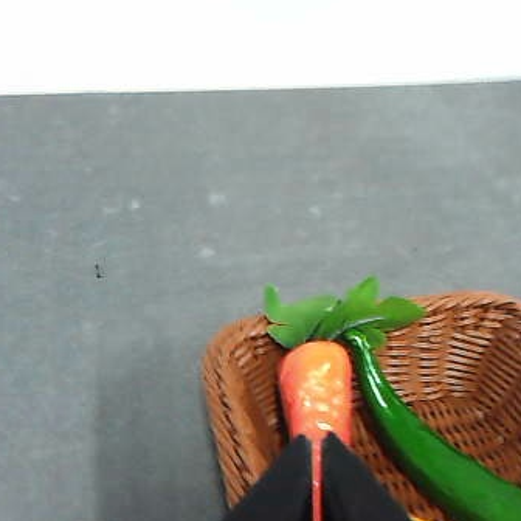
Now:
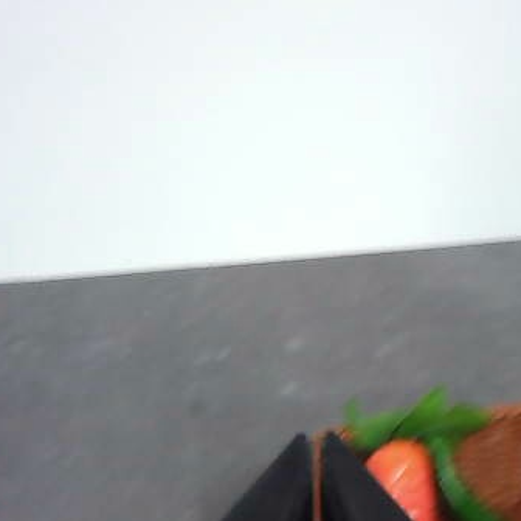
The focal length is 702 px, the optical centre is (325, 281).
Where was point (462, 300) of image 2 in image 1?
[406, 152]
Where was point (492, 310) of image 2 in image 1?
[437, 167]
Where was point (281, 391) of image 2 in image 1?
[197, 253]
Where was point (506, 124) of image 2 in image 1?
out of view
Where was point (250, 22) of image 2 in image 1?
out of view
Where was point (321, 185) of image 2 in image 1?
[256, 3]
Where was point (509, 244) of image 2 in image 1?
[463, 86]
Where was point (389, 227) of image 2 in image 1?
[333, 59]
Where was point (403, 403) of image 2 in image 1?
[332, 274]
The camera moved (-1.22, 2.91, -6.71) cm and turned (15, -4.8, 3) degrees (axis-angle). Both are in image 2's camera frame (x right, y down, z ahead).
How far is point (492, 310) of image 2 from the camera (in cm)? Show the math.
Same point in image 1: (437, 167)
Lens distortion: small
Without the rotation = (437, 167) rotated by (-15, 4.8, -3) degrees = (496, 344)
Disparity in y = 344 − 310 = 34 px
Pixels from centre = 344 − 281 = 63 px
Depth = (focal length × move down − pixels from centre × move ahead) / disparity = (702 × 2.91 − 63 × (-6.71)) / 34 = (2042.82 − (-422.73)) / 34 = 2465.55 / 34 = 72.5 cm
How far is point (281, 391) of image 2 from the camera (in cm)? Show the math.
Same point in image 1: (197, 253)
Lens distortion: small
Without the rotation = (197, 253) rotated by (-15, 4.8, -3) degrees = (258, 444)
Disparity in y = 444 − 391 = 53 px
Pixels from centre = 444 − 281 = 163 px
Depth = (focal length × move down − pixels from centre × move ahead) / disparity = (702 × 2.91 − 163 × (-6.71)) / 53 = (2042.82 − (-1093.73)) / 53 = 3136.55 / 53 = 59.2 cm
